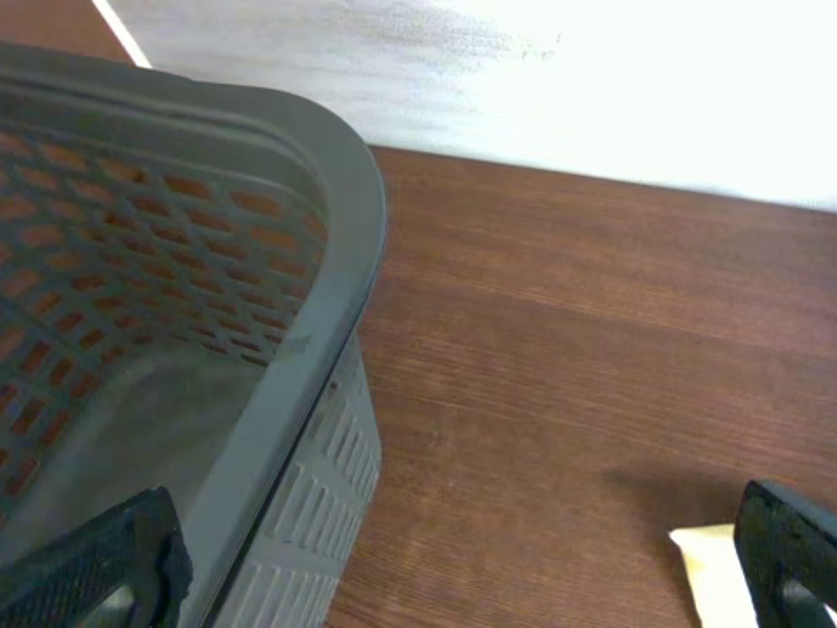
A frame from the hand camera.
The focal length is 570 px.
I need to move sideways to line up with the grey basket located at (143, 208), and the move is 16.6 cm to the left.
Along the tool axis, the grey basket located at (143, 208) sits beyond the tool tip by 21.8 cm.
